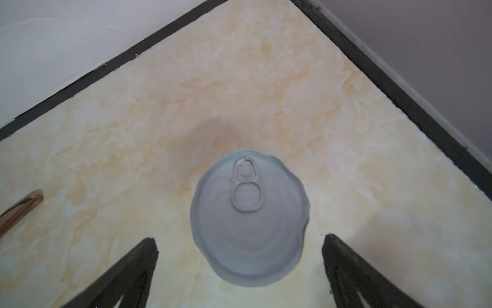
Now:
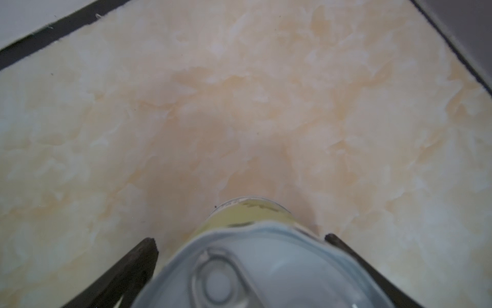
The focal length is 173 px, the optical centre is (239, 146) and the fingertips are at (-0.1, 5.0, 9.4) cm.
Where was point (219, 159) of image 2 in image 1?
[209, 127]
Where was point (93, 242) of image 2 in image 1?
[138, 179]
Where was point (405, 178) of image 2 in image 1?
[318, 128]
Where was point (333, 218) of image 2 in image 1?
[276, 154]
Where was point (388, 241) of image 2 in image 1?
[309, 164]
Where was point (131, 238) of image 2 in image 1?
[159, 174]
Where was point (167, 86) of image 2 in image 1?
[177, 90]
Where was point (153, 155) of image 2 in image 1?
[170, 128]
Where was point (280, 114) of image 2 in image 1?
[244, 99]
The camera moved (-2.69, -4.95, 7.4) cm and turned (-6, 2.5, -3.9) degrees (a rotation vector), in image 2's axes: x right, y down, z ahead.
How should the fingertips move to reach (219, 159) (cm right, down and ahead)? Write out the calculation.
In image 1: (209, 127)
Lens distortion: small
Without the rotation = (209, 127) rotated by (6, -2.5, 3.9) degrees = (203, 106)
Shift in y = 106 - 159 = -53 px
Pixels from centre = 106 - 146 = -40 px
Depth = (focal length * move down - pixels from centre * move ahead) / shift = (173 * (-4.95) - (-40) * 7.4) / (-53) = (-856.35 - (-296)) / (-53) = -560.35 / (-53) = 10.6 cm
Right of the camera = (x - centre x) * depth / focal length = (219 - 239) * 10.6 / 173 = -1.2 cm
Down from the camera = (y - centre y) * depth / focal length = (159 - 146) * 10.6 / 173 = 0.8 cm
Offset = (right, down, depth) - fingertips = (-1.2, 0.8, 10.6) - (-0.1, 5.0, 9.4) = (-1.1, -4.2, 1.2) cm
Is that point where the fingertips would close? no
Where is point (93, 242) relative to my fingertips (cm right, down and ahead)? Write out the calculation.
In image 1: (138, 179)
Lens distortion: small
Without the rotation = (138, 179) rotated by (6, -2.5, 3.9) degrees = (128, 154)
Shift in y = 154 - 242 = -88 px
Pixels from centre = 154 - 146 = 8 px
Depth = (focal length * move down - pixels from centre * move ahead) / shift = (173 * (-4.95) - 8 * 7.4) / (-88) = (-856.35 - 59.2) / (-88) = -915.55 / (-88) = 10.4 cm
Right of the camera ≈ -8.8 cm
Down from the camera ≈ 5.5 cm
Offset = (right, down, depth) - fingertips = (-8.8, 5.5, 10.4) - (-0.1, 5.0, 9.4) = (-8.7, 0.5, 1.0) cm
Is that point where the fingertips would close? no
